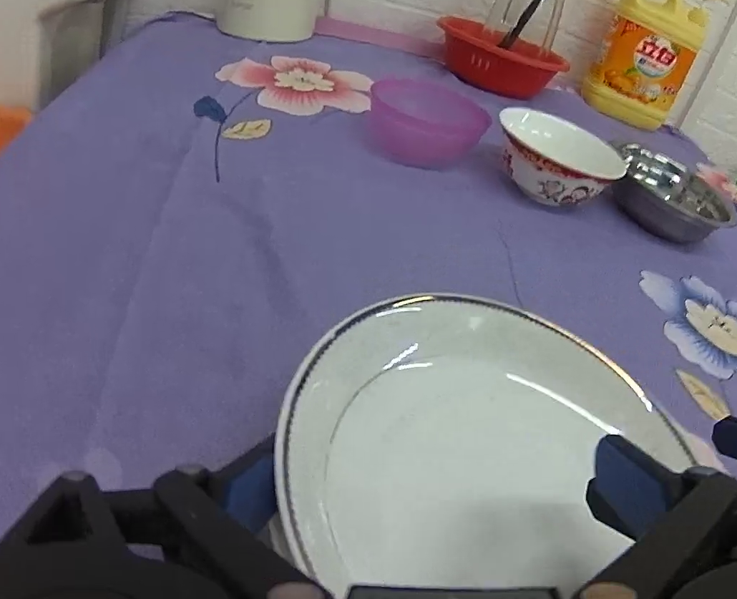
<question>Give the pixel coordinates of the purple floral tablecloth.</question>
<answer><116, 280></answer>
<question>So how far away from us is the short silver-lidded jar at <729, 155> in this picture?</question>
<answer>not in the image</answer>
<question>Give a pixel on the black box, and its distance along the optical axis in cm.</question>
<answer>not in this picture</answer>
